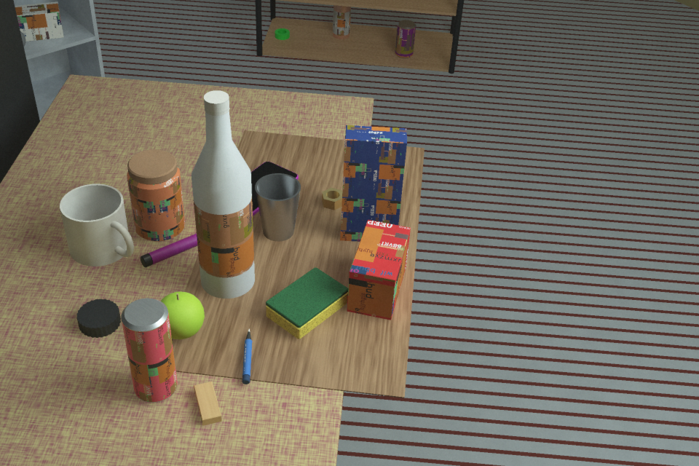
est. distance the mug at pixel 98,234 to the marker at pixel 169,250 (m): 0.10
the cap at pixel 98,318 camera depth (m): 1.14
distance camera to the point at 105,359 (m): 1.12
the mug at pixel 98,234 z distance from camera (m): 1.21
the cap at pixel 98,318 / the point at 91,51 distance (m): 1.42
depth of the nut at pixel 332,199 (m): 1.36
